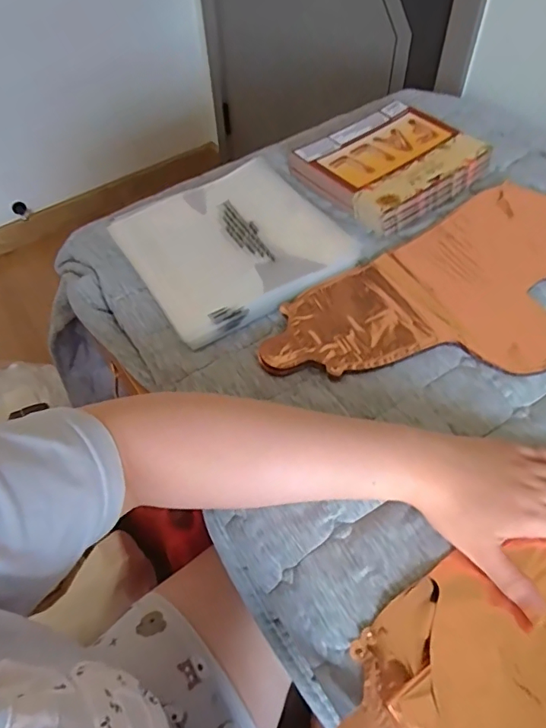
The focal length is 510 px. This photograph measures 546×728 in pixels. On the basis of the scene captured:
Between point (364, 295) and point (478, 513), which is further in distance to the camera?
point (364, 295)

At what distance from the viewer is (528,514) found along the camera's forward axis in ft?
1.189

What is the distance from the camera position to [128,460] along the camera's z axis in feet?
1.229

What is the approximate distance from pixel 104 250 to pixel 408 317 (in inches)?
13.55

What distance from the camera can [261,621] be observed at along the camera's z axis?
1.603 feet

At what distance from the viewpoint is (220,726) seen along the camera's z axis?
0.500 m

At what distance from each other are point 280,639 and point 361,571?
17.1cm

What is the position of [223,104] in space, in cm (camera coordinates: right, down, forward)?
(-17.3, -90.3, 176.4)

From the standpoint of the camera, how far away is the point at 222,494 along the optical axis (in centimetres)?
38.9

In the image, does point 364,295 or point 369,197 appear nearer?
point 364,295

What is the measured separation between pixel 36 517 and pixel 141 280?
12.16 inches

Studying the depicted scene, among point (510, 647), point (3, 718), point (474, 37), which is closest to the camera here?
point (3, 718)

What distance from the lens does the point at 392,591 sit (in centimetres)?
36.5

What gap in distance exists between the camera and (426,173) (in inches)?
24.12

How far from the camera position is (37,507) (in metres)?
0.308

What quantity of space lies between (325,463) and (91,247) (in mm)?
388

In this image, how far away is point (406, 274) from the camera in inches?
21.58

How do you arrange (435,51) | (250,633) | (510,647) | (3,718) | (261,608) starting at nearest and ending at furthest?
(3,718)
(510,647)
(261,608)
(250,633)
(435,51)

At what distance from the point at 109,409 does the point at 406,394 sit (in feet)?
0.844

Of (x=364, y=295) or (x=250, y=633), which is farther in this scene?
(x=250, y=633)

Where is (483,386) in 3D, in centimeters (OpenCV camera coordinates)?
(19.2, 2.1, 46.4)

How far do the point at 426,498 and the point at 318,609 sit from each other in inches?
4.49

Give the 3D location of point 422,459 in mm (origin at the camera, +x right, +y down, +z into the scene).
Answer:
(110, 70, 372)
